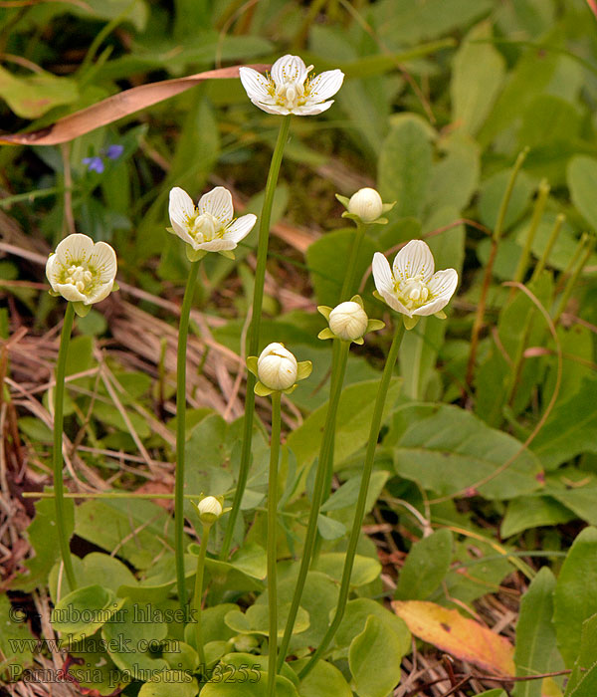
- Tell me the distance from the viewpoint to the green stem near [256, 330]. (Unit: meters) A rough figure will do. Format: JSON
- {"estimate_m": 0.27}
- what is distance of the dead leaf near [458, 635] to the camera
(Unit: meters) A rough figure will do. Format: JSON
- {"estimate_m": 0.33}
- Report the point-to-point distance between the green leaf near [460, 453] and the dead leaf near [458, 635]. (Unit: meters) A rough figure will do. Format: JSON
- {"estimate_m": 0.07}
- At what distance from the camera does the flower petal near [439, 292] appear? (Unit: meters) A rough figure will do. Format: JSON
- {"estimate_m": 0.27}
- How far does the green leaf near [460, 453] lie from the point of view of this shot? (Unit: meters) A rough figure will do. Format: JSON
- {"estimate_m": 0.37}
